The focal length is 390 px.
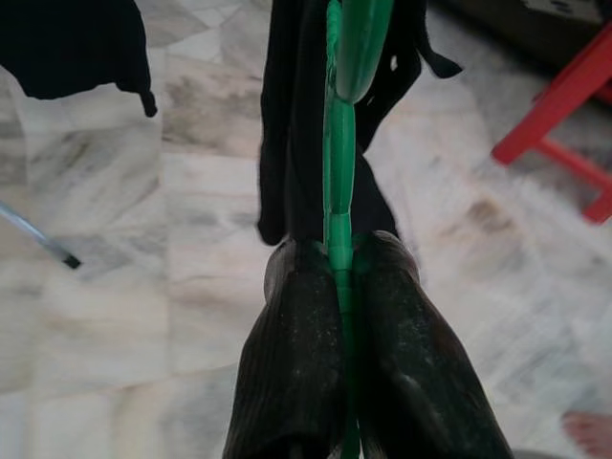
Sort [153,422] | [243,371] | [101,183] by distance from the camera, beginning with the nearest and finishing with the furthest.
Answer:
1. [243,371]
2. [153,422]
3. [101,183]

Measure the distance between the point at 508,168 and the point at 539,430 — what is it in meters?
0.68

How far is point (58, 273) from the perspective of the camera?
0.86 meters

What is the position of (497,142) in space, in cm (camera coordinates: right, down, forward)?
(55.7, -25.6, 115.2)

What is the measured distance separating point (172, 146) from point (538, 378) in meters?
1.05

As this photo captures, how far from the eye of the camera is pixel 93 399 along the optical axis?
0.78m

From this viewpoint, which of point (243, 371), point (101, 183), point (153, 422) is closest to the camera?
point (243, 371)

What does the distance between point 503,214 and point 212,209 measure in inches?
30.24

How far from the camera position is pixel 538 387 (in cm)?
86.4

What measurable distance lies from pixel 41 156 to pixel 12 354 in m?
0.48

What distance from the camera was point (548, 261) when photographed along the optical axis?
39.35 inches

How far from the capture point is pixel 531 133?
1007mm

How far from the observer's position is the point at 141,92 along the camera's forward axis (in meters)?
0.90

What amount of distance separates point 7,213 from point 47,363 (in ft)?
1.04

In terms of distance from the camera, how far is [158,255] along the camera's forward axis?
0.89m

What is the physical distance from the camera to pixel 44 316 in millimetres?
827

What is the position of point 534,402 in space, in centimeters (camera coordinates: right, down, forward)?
(49.2, 38.1, 85.0)

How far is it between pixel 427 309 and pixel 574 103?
107.8cm

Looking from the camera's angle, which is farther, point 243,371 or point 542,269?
point 542,269

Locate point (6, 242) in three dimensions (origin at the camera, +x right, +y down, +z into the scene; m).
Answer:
(-0.692, 0.031, 0.877)

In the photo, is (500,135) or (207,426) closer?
(207,426)

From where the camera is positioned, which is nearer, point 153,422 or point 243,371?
point 243,371

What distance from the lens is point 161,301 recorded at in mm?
853
